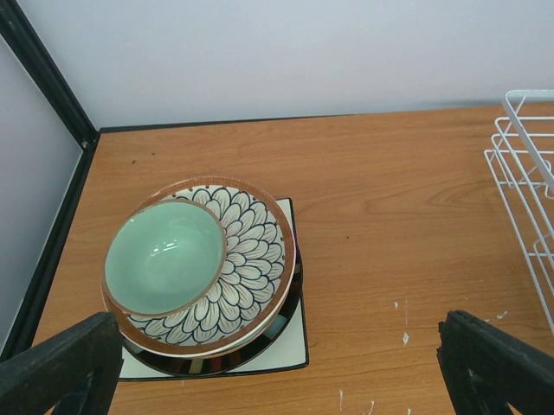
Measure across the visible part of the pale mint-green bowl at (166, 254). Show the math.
Actual span ≈ 12.0 cm
Edges: (117, 305), (211, 212)
Span in the image = sqrt((211 - 117)^2 + (305 - 212)^2) = 132 px
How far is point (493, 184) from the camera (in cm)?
49.4
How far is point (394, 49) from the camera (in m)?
0.518
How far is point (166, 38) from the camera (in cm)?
49.1
